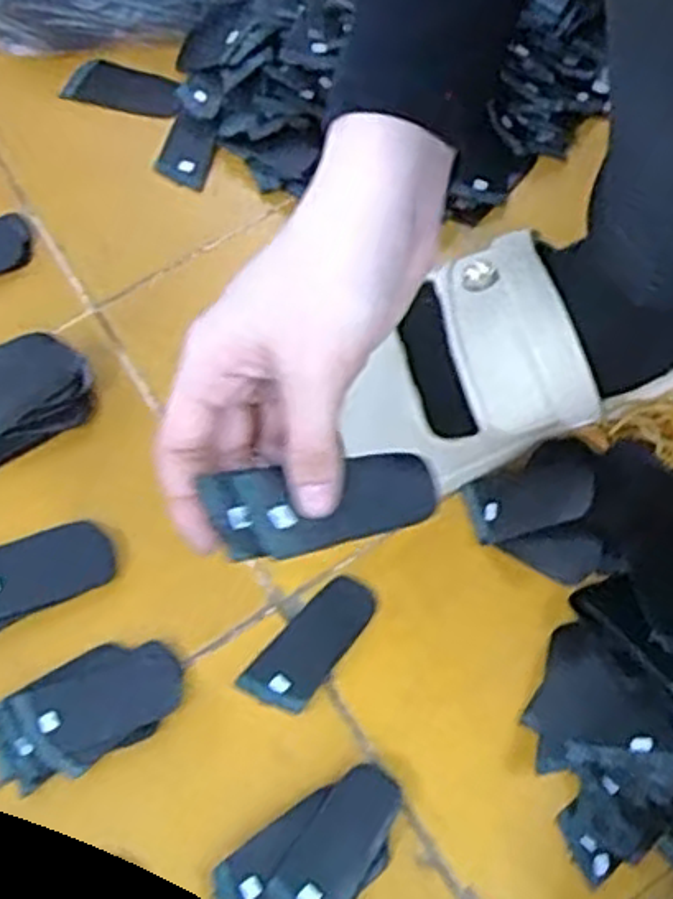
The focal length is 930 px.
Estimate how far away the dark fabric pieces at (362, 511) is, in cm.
34.7
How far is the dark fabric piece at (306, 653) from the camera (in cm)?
45.3
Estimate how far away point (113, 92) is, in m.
0.572
